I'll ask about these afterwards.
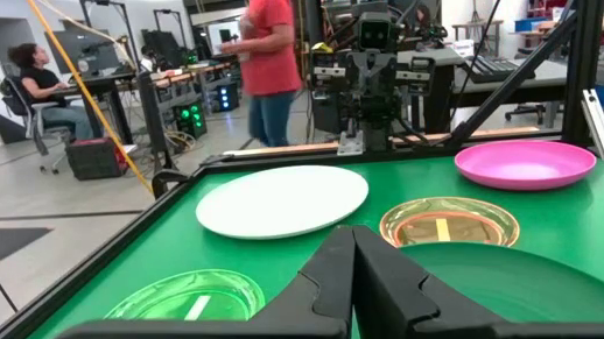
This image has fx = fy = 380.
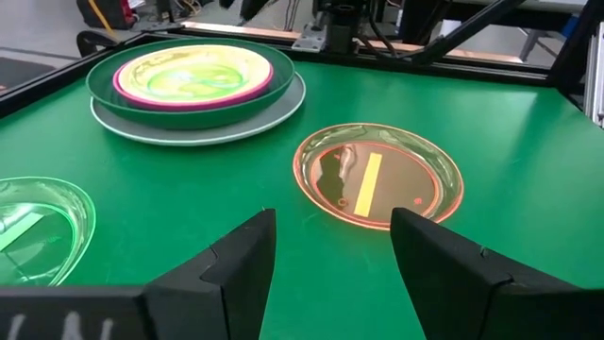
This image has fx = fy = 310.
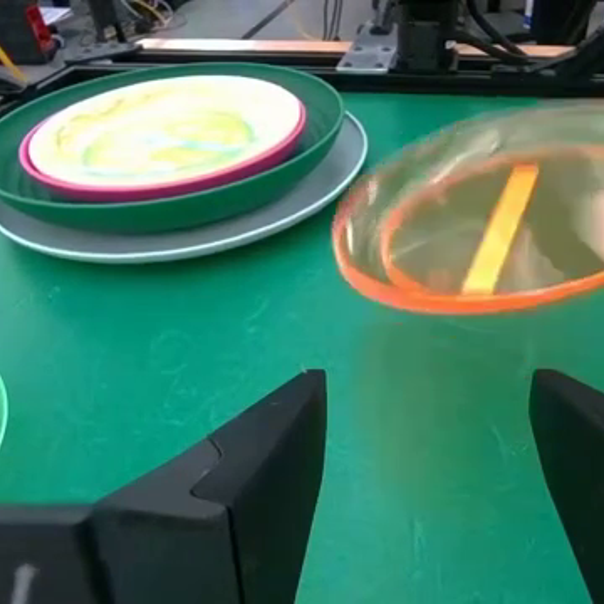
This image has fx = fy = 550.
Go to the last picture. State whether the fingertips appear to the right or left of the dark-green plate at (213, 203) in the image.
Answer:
right
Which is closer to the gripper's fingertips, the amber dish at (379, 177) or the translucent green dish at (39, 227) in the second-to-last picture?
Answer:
the amber dish
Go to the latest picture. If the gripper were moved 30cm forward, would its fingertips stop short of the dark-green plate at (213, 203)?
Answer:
no
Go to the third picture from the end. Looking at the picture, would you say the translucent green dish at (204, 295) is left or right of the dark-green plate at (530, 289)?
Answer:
left
